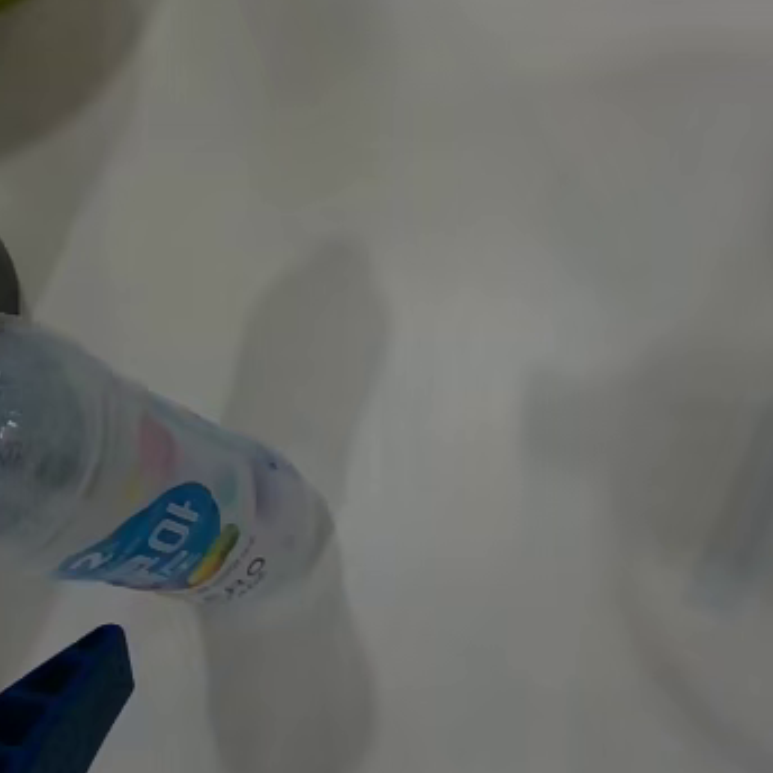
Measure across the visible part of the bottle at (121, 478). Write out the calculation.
Real size ≈ 5.6 cm
Edges: (99, 580), (141, 387)
Size in the image = √((141 - 99)² + (580 - 387)²) = 198 px
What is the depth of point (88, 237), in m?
0.43
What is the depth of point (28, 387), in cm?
20.6
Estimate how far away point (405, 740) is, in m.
0.33
